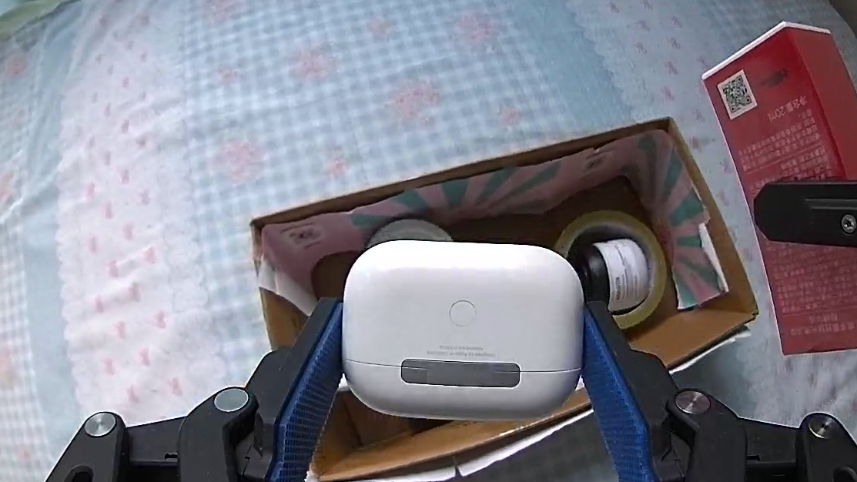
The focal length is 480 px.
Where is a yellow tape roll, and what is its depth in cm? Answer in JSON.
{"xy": [594, 227], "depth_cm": 35.7}
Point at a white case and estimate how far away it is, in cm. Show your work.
Pixel: (453, 331)
Endpoints: (342, 327), (582, 334)
Size in pixels = sqrt((582 - 342)^2 + (334 - 327)^2) = 240 px
Physical size ≈ 5.6 cm
Depth = focal length * physical size / size in pixels = 480 * 5.6 / 240 = 11.2 cm
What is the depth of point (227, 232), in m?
0.370
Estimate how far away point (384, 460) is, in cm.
24.5
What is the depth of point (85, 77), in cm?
41.7
